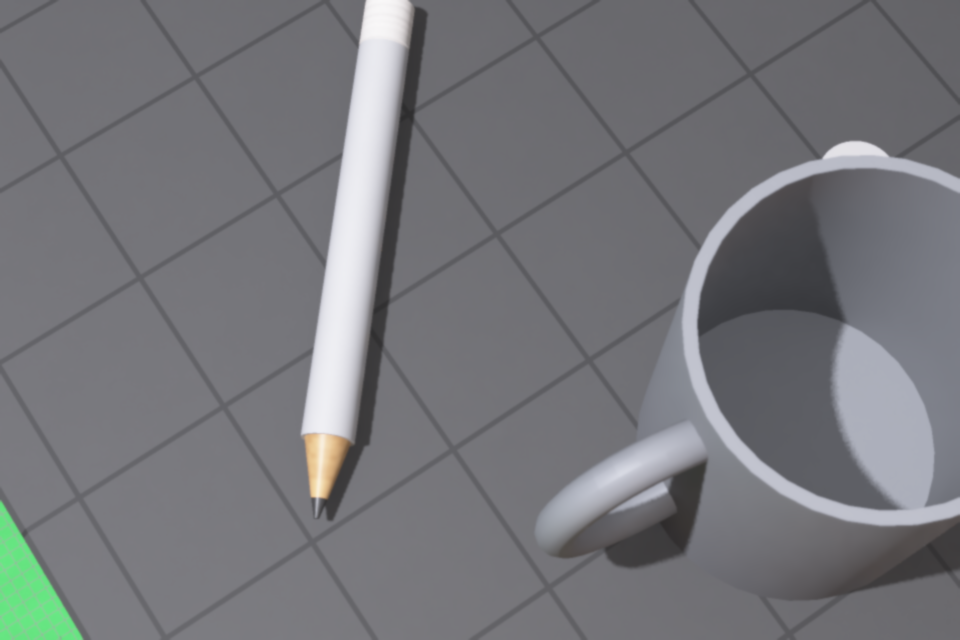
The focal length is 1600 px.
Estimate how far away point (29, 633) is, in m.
1.027
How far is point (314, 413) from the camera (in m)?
0.410
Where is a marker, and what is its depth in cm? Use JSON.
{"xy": [355, 244], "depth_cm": 42.4}
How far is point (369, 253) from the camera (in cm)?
42.5
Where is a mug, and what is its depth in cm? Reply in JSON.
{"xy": [800, 388], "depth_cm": 42.2}
